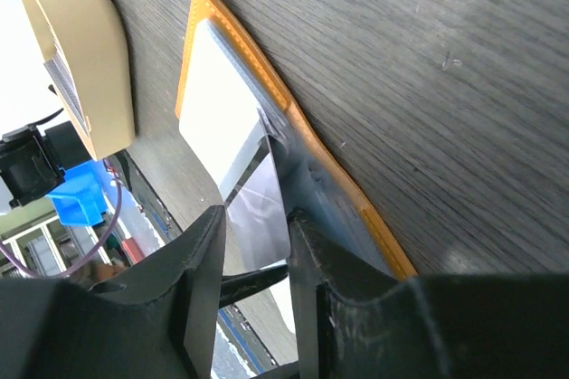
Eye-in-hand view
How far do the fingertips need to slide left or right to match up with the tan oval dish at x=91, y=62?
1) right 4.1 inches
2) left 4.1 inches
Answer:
2
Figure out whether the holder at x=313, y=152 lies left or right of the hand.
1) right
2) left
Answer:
1
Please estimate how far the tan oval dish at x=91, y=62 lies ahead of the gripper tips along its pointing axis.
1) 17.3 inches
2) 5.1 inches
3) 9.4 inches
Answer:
2
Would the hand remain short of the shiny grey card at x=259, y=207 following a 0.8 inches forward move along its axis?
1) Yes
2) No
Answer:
2
